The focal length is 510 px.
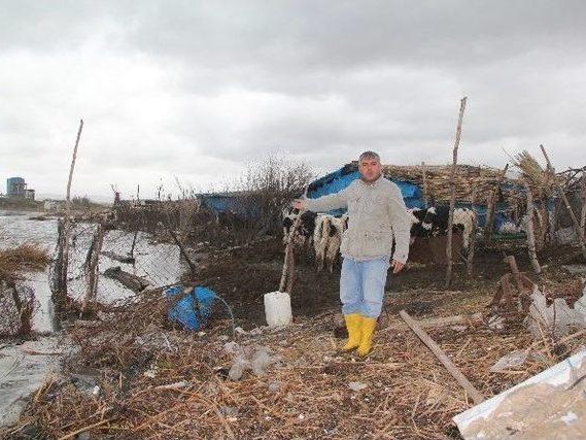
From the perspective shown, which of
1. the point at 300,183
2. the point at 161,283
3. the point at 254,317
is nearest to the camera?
the point at 254,317

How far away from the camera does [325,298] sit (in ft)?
29.3

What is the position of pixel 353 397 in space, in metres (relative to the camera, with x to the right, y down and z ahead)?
(0.48, 1.39, 4.03)

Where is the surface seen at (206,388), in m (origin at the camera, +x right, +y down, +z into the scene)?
(-0.72, 1.40, 4.29)

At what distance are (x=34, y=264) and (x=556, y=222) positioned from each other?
41.4 feet

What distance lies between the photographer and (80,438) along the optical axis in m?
3.62

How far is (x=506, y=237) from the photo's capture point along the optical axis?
1262cm

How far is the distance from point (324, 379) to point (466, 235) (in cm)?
806

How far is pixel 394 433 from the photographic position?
345 cm

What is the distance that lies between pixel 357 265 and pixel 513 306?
159cm

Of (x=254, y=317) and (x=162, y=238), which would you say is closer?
(x=254, y=317)

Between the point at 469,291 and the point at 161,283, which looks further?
the point at 161,283

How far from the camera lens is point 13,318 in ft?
23.5

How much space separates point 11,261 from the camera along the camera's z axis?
12.0m

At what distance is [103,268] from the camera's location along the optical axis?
14.1 meters

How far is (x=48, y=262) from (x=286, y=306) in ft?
27.7

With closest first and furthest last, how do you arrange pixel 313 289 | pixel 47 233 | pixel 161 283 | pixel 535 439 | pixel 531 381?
pixel 535 439, pixel 531 381, pixel 313 289, pixel 161 283, pixel 47 233

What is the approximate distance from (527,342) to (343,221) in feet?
24.2

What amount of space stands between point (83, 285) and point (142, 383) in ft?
22.5

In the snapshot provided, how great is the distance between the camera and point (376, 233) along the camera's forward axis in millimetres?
4859

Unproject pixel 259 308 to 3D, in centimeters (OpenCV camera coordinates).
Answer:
(-56, 145, 846)

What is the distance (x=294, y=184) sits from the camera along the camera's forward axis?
20256 millimetres

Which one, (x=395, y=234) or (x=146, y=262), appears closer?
(x=395, y=234)
